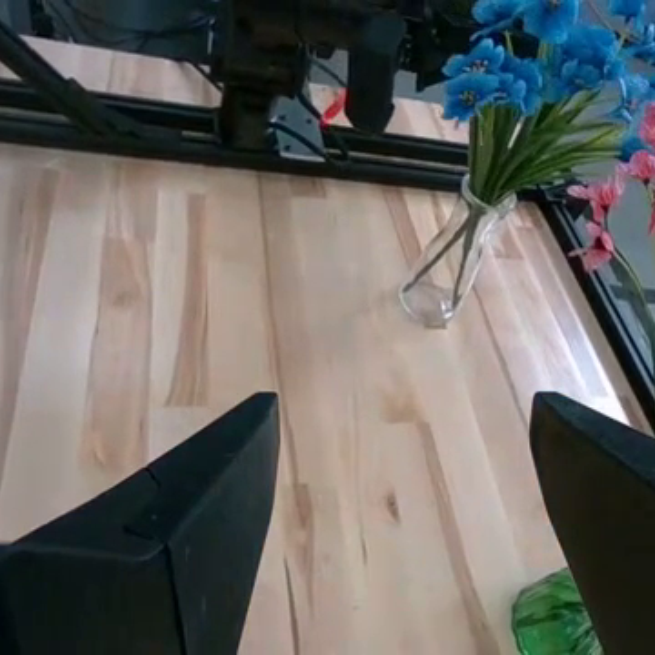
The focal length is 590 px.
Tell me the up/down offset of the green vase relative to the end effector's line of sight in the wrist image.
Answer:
Go 0.264m down.
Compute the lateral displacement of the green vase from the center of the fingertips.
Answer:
Probably 0.113m right.
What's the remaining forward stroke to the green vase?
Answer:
About 0.198m, forward only.
